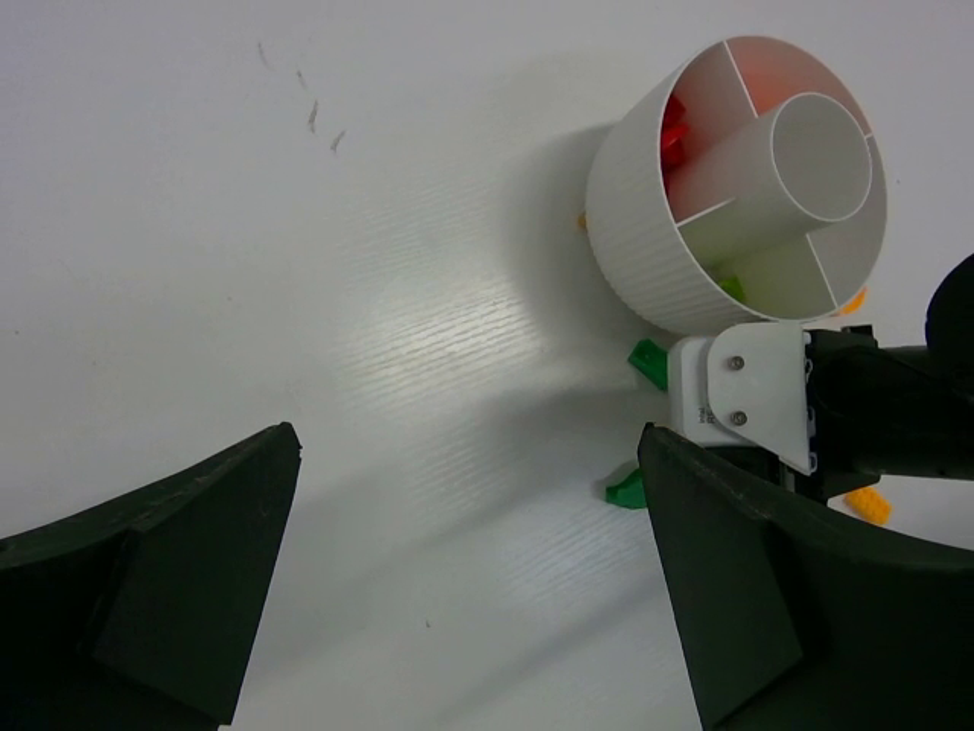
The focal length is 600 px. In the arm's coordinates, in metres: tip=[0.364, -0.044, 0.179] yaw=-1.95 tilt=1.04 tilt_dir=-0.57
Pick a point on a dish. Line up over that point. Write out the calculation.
Dish: at (670, 229)
Spot straight below the gripper: (379, 446)
Offset right in the picture ~ 0.119 m
Offset up in the picture ~ 0.097 m
Picture right, in the arm's axes = (cos(yaw), sin(yaw)) = (cos(-1.95), sin(-1.95)) = (-0.370, -0.929)
Picture up, in the arm's axes = (-sin(yaw), cos(yaw)) = (0.929, -0.370)
Move = offset right * picture right + offset up * picture up = 0.119 * (-0.370, -0.929) + 0.097 * (0.929, -0.370) = (0.046, -0.146) m
Target = tip + move = (0.364, -0.044) + (0.046, -0.146) = (0.410, -0.190) m
Distance to move = sqrt(0.046**2 + (-0.146)**2) = 0.153 m
Already lined up (within 0.02 m)? 0.153 >= 0.02, so no
